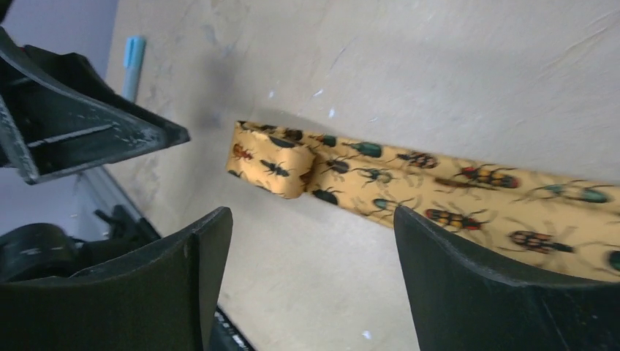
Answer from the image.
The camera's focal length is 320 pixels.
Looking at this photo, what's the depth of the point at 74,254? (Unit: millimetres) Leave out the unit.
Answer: 351
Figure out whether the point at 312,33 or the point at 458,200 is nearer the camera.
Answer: point at 458,200
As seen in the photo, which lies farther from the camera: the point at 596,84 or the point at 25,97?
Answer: point at 25,97
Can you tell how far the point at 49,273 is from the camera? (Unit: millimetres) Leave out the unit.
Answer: 325
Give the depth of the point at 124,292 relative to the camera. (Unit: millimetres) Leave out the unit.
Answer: 65
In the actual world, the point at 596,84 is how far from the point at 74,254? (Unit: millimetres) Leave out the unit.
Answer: 469
